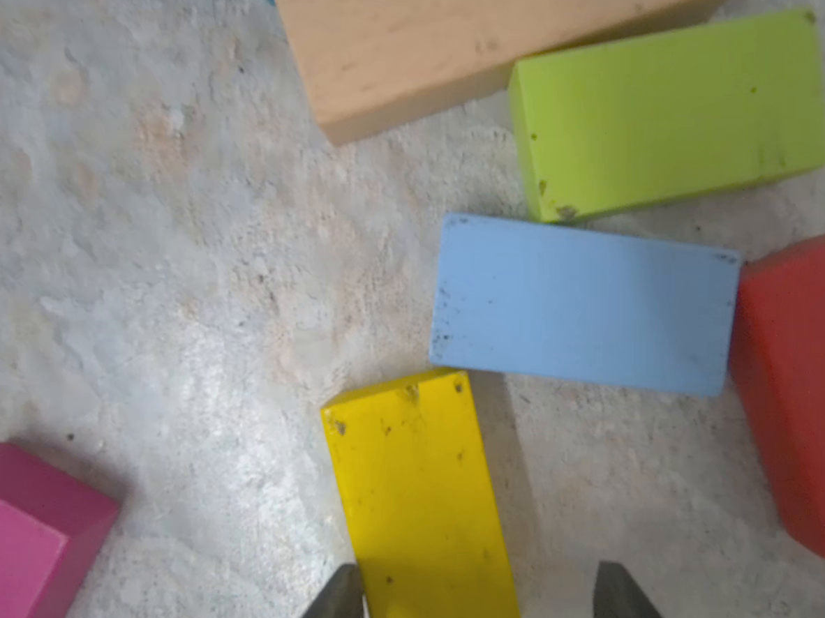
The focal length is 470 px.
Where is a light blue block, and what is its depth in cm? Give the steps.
Location: (560, 301)
Endpoints: (437, 287), (731, 324)
Span in the image = sqrt((731 - 437)**2 + (324 - 287)**2) = 296 px
Real span ~ 6.0 cm
Distance from the camera = focal length * real span / span in the image = 470 * 6.0 / 296 = 9.5 cm
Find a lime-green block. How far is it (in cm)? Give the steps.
Location: (685, 112)
Endpoints: (518, 145), (824, 87)
Span in the image = sqrt((824 - 518)**2 + (145 - 87)**2) = 311 px
Real span ~ 6.4 cm
Distance from the camera = focal length * real span / span in the image = 470 * 6.4 / 311 = 9.7 cm
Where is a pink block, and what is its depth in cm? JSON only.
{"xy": [1, 537], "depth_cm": 9.1}
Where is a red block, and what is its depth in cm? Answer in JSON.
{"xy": [820, 371], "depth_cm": 9.7}
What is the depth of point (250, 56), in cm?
10.4
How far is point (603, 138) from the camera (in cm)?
9.3
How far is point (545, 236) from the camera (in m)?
0.093
